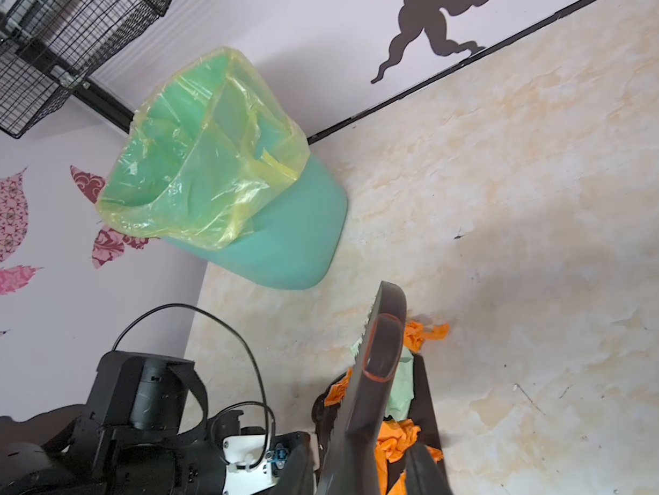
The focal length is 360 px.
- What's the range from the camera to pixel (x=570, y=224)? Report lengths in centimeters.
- about 37.1 cm
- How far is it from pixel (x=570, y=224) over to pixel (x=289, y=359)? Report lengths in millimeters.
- about 400 mm
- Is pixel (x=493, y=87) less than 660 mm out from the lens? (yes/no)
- yes
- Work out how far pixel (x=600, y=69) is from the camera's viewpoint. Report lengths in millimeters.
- about 427 mm
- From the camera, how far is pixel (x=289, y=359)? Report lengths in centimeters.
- about 53.5 cm
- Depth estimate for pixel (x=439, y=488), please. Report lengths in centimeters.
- about 6.8 cm
